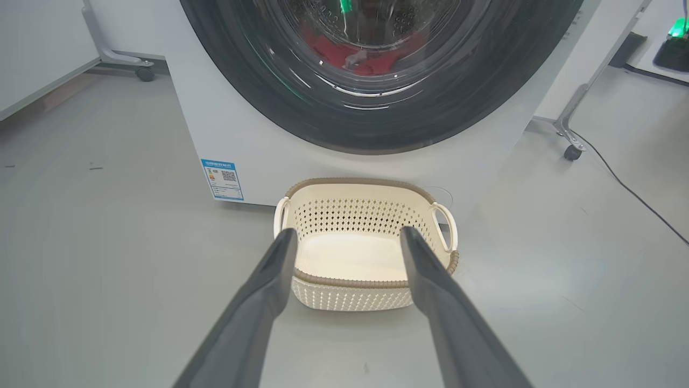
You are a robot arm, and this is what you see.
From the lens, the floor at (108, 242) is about 43 cm away.
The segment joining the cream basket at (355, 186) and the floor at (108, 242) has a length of 43 cm.
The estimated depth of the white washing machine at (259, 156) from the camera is 41 cm.
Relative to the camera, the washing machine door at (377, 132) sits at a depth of 35 cm.
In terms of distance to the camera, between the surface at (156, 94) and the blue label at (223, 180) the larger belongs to the surface at (156, 94).
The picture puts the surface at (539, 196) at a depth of 69 cm.
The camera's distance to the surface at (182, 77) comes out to 33 cm.
